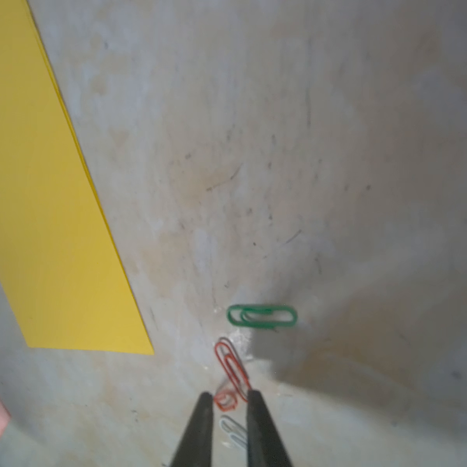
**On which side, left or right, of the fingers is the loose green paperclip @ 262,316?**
Right

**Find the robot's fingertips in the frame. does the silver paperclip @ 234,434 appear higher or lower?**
Lower

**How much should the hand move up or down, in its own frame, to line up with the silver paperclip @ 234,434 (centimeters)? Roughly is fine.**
4cm down

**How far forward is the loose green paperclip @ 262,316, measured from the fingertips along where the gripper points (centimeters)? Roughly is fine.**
Around 1cm

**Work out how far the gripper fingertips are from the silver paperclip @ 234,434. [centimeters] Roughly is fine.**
Around 4cm

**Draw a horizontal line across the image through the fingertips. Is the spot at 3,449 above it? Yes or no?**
No

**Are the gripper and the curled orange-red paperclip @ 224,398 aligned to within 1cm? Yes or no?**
No

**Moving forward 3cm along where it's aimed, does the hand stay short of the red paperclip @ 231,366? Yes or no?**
No

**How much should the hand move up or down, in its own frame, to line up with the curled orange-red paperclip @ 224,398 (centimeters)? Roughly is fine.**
2cm down

